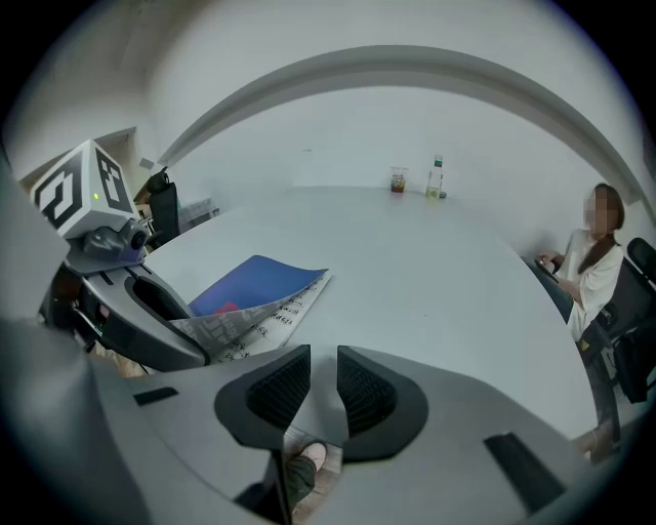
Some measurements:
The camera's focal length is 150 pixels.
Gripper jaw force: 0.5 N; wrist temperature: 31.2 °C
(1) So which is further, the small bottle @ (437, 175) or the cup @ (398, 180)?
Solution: cup
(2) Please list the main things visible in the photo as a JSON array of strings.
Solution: ["white table", "bottle", "glass", "blue sheet", "sheet with printed characters", "cube with black and white markers", "seated person", "office chair", "black gripper jaws"]
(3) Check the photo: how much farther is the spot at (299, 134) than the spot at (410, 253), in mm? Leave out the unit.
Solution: 526
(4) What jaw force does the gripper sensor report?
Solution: 0.5 N
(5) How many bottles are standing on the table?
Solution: One
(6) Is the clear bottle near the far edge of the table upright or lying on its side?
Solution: Upright
